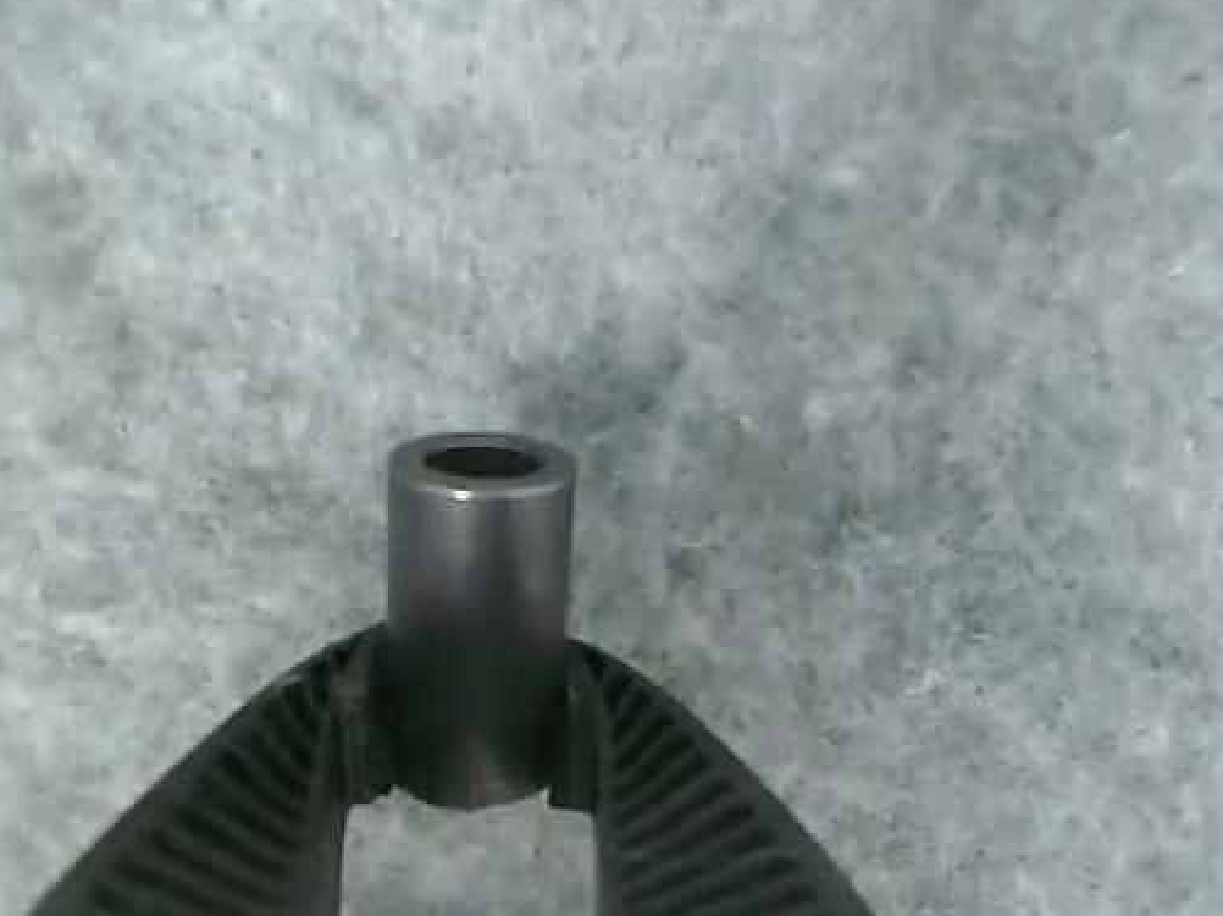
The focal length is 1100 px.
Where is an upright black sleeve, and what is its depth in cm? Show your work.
Position in the image: (479, 602)
Edge pixels: (476, 807), (482, 433)
Size in the image = √((482 - 476)² + (807 - 433)²) = 374 px
Physical size ≈ 4.0 cm
Depth = focal length × physical size / size in the image = 1100 × 4.0 / 374 = 11.8 cm
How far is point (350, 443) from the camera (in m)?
0.13
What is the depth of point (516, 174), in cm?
13.2
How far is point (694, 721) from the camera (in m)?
0.11
